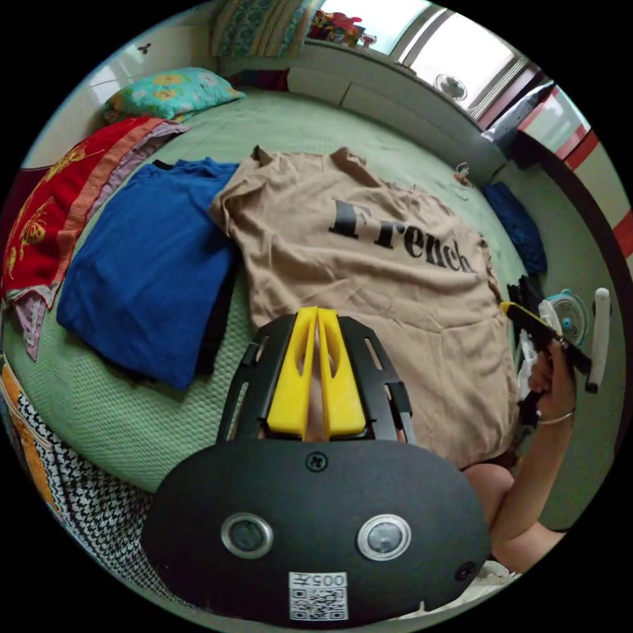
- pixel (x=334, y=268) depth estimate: 29.9 cm
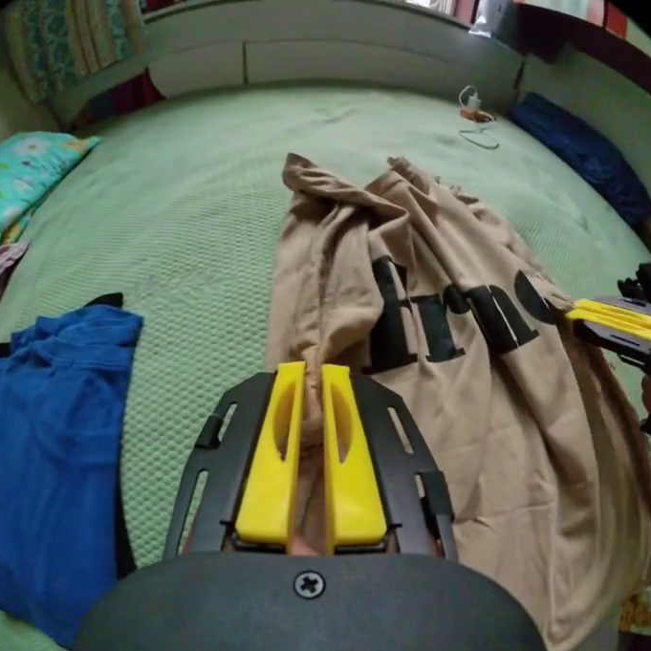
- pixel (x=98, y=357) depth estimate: 21.9 cm
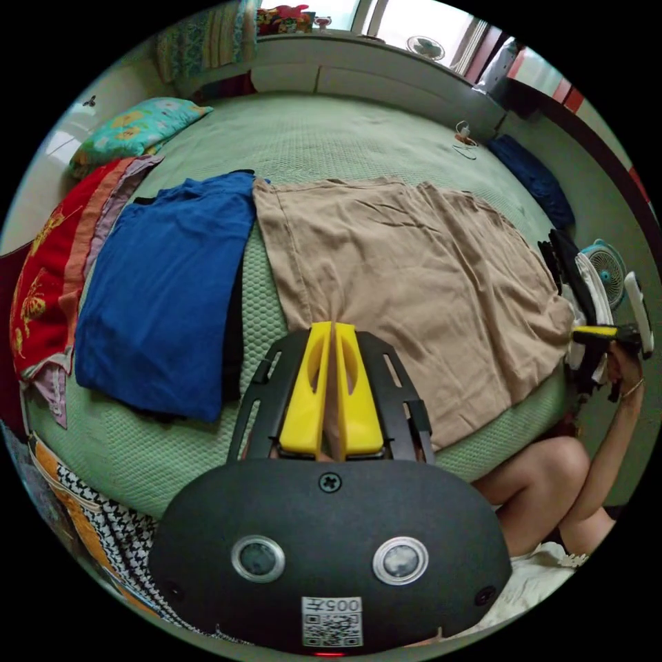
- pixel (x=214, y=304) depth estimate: 20.6 cm
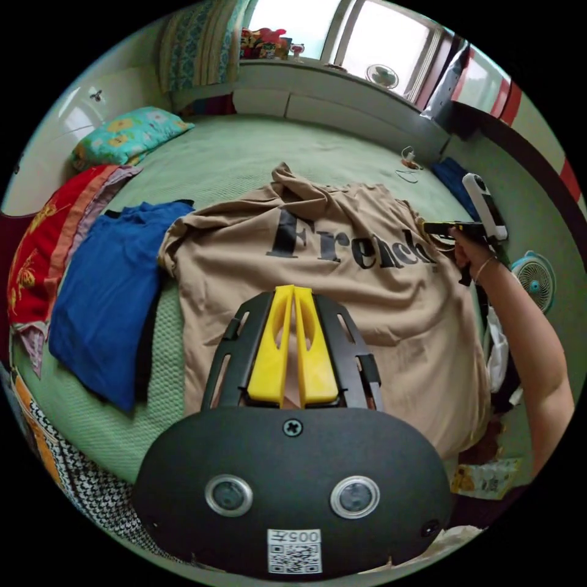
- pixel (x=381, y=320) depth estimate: 29.6 cm
